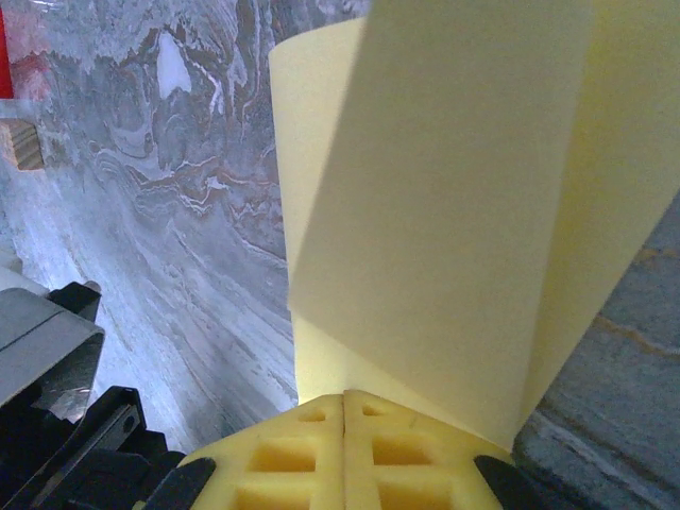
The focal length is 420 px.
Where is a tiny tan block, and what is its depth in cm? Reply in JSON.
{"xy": [19, 142], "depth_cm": 26.8}
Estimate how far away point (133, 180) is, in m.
0.16
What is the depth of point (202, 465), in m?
0.06
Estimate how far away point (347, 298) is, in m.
0.08
